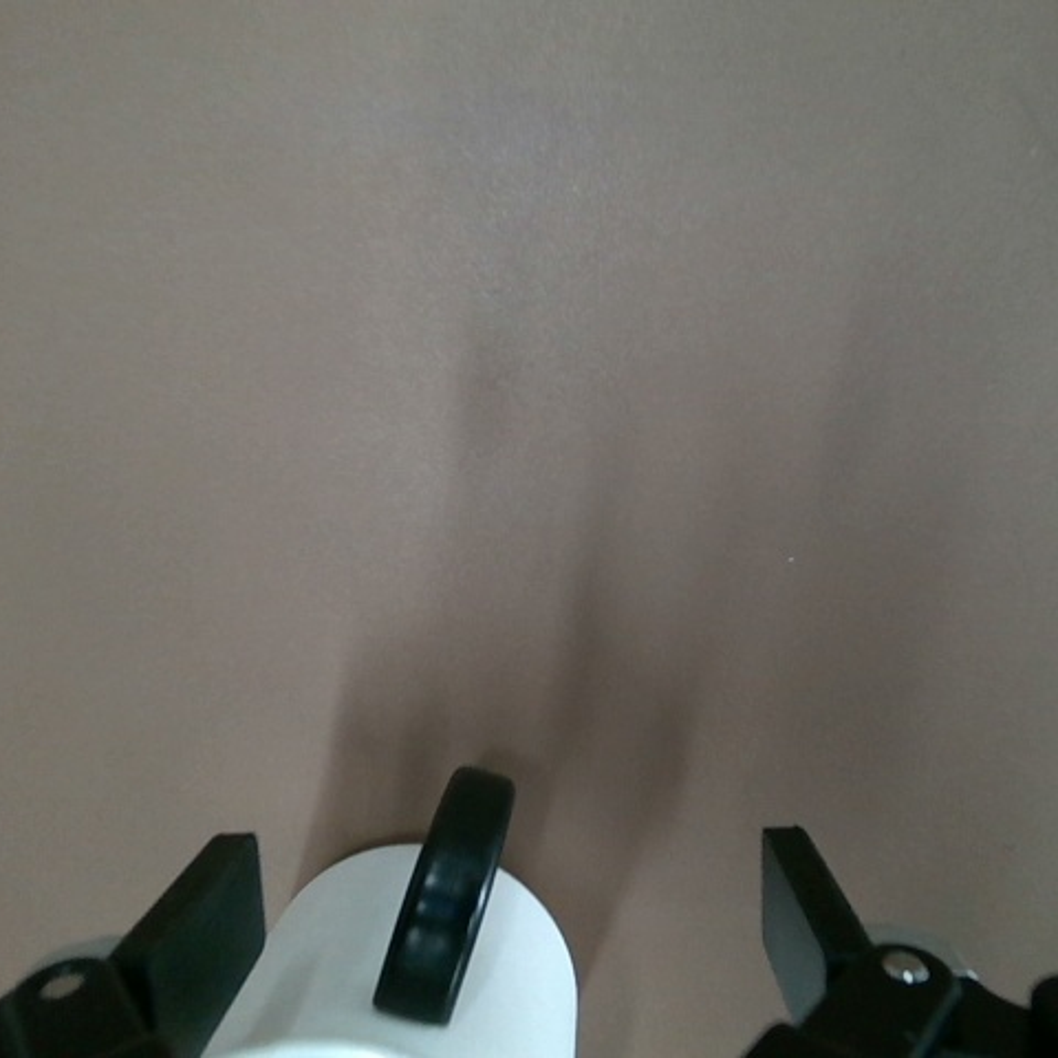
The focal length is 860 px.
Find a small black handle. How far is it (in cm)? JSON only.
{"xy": [448, 891], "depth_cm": 17.8}
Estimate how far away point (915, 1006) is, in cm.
9.7
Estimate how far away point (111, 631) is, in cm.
23.6
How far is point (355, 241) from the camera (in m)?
0.22
